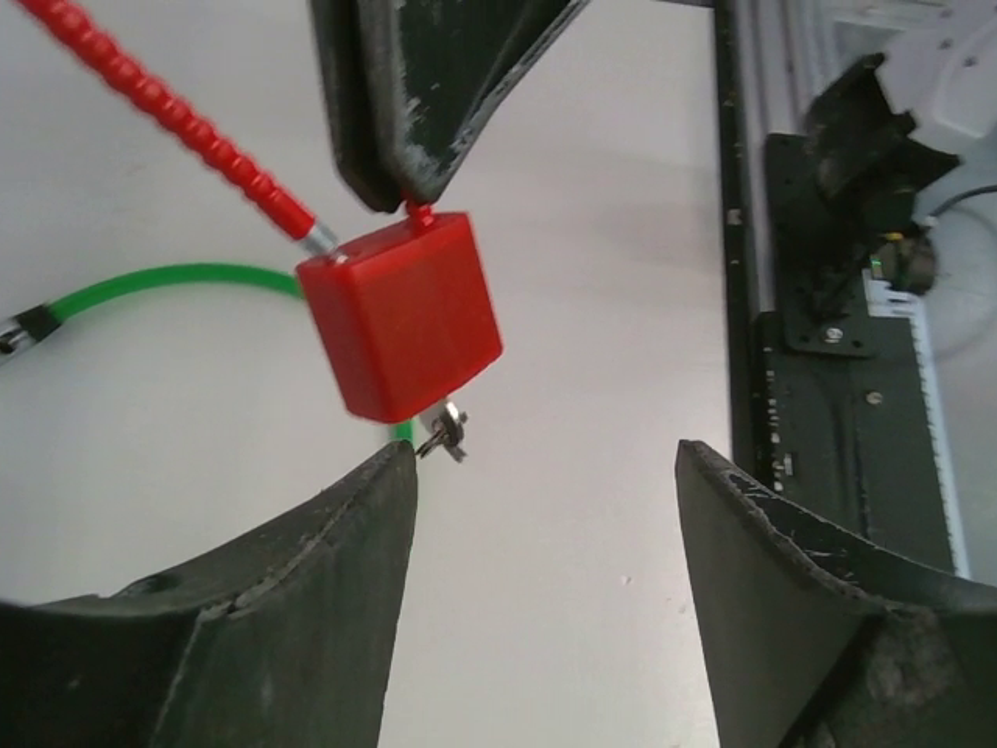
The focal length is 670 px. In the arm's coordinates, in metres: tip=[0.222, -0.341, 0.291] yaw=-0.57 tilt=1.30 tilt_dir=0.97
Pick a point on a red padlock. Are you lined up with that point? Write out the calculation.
Red padlock: pixel (396, 292)
Where the gripper would land, going straight down: (507, 592)
Offset right in the picture ≈ -0.030 m
Offset up in the picture ≈ 0.017 m
Picture right, in the arm's axes = (cos(yaw), sin(yaw)) = (cos(-0.57), sin(-0.57)) = (0.842, -0.540)
Picture up, in the arm's axes = (-sin(yaw), cos(yaw)) = (0.540, 0.842)
Move = offset right * picture right + offset up * picture up = -0.030 * (0.842, -0.540) + 0.017 * (0.540, 0.842) = (-0.016, 0.031) m
Target = tip + move = (0.222, -0.341) + (-0.016, 0.031) = (0.206, -0.310) m
Distance to move = sqrt((-0.016)^2 + 0.031^2) = 0.035 m
Lined up (within 0.02 m)? 0.035 >= 0.02, so no
